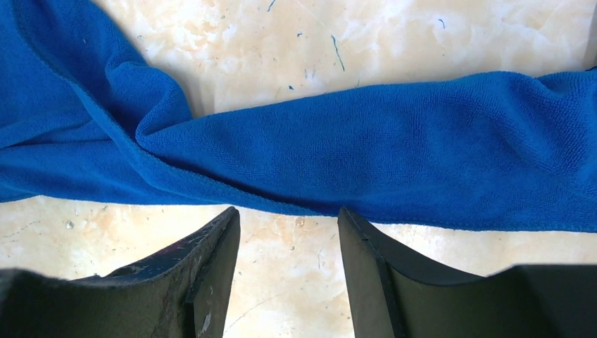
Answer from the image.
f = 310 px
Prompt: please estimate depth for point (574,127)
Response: 14.9cm

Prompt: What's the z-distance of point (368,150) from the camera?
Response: 18.9cm

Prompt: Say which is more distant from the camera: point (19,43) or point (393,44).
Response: point (19,43)

